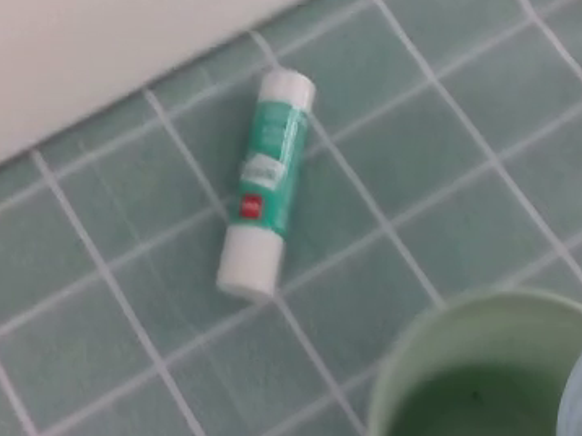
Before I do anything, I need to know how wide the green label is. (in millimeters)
20 mm

